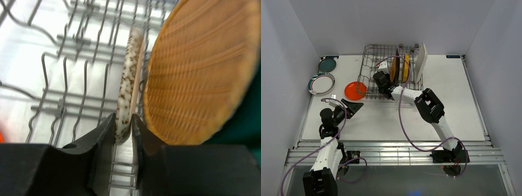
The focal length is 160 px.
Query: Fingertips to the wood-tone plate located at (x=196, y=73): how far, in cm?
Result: About 8.3 centimetres
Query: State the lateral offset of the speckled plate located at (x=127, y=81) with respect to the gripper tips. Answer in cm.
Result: 0.4 centimetres to the right
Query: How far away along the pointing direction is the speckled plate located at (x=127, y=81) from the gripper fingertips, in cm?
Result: About 1.5 centimetres
